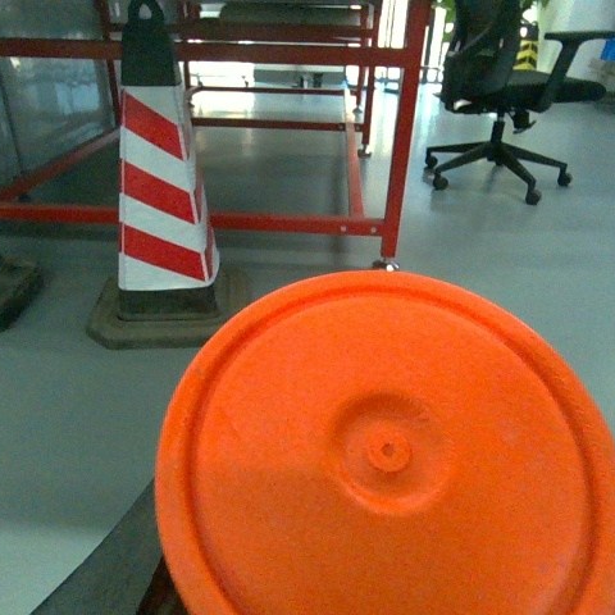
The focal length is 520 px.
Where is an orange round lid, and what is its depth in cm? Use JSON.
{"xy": [379, 447], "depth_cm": 6.3}
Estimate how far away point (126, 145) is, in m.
1.026
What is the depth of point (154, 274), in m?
1.131
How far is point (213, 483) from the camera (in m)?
0.063
